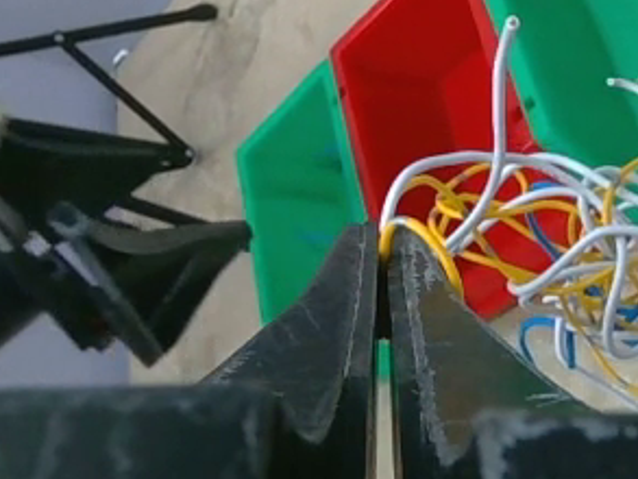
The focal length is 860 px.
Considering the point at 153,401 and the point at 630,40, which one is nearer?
the point at 153,401

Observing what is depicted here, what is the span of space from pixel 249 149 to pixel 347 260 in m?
0.474

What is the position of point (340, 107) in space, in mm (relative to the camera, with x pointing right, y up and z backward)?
(13, 78, -503)

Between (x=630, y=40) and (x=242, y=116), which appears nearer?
(x=630, y=40)

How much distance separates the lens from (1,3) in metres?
0.961

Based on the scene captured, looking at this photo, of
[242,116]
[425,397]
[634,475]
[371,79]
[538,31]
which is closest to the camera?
[634,475]

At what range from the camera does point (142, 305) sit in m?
0.409

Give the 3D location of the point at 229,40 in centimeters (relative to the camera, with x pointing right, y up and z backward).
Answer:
(-8.4, 19.0, -80.9)

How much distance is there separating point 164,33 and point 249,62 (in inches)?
8.45

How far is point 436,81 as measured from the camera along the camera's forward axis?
54.3cm

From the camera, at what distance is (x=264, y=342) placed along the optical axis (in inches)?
3.70

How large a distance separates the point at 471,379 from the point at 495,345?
0.039 feet

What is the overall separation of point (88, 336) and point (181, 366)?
1.341ft

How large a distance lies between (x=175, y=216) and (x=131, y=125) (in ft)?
1.091

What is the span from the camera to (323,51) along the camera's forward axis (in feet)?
2.207

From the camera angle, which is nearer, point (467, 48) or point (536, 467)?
point (536, 467)

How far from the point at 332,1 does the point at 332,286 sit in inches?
23.22

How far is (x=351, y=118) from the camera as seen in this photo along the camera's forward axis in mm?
492

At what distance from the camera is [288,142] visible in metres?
0.588

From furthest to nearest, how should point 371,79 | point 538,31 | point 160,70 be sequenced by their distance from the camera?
point 160,70 > point 371,79 > point 538,31

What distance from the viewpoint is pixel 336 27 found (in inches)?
26.03

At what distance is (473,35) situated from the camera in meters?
0.510

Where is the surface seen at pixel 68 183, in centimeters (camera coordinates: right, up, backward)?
(-12.5, 2.9, -44.2)
